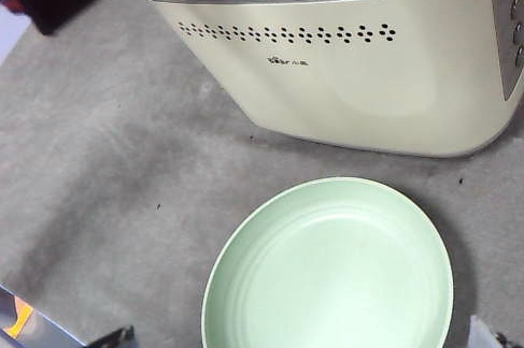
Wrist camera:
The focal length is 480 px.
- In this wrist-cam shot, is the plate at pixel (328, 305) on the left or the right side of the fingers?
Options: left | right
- right
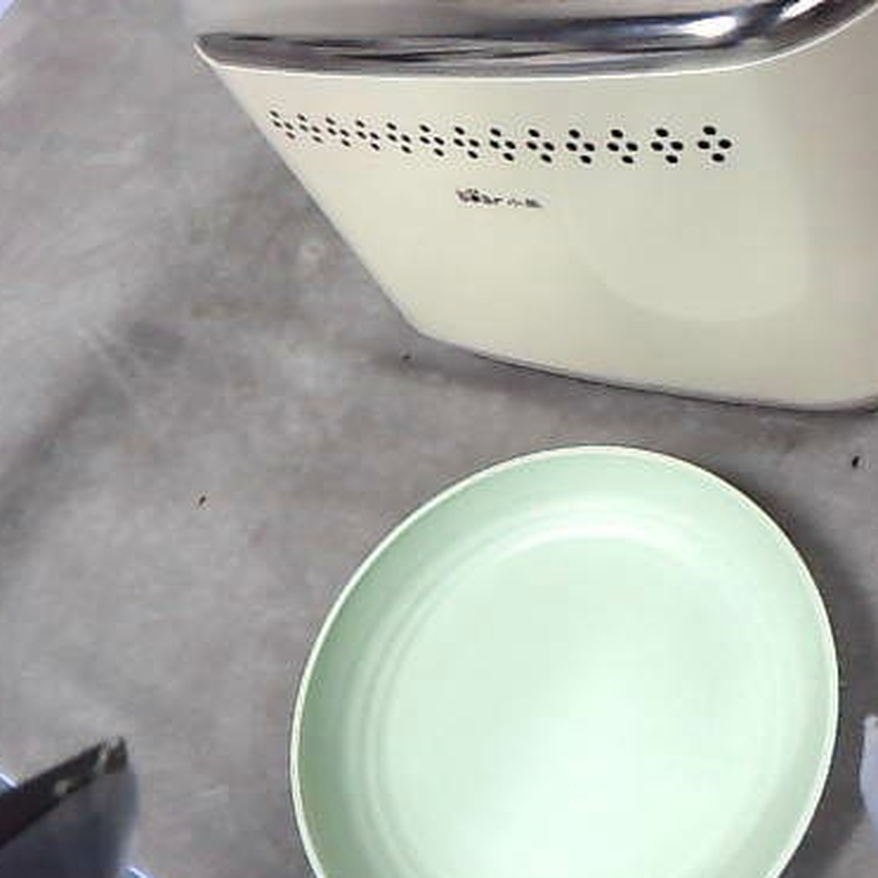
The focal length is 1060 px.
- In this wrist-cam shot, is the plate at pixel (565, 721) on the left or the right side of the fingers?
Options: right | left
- right
